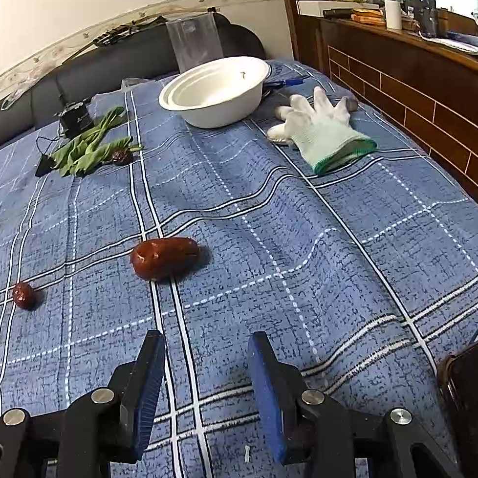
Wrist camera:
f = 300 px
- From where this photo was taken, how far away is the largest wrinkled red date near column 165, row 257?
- approx. 20.2 cm
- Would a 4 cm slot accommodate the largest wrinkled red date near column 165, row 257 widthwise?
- yes
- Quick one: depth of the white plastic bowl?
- approx. 30.5 cm
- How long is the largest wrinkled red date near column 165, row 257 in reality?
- approx. 4.8 cm
